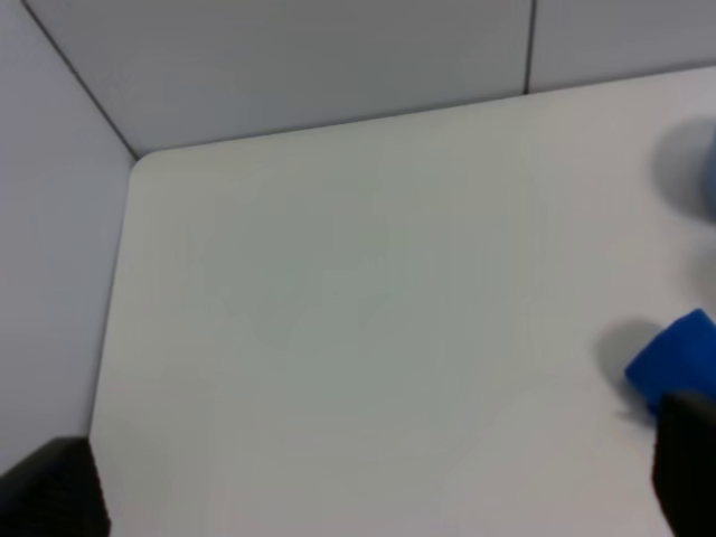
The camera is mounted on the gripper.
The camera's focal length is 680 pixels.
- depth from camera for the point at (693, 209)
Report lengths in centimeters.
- 58 cm
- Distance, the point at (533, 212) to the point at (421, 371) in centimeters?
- 18 cm
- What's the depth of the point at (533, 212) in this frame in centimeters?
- 60 cm
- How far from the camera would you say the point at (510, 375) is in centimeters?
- 52 cm
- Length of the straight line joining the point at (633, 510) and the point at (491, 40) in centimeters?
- 40 cm
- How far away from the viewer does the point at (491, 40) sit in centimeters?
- 61 cm
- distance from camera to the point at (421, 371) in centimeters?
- 53 cm
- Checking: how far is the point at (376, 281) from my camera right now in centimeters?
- 58 cm
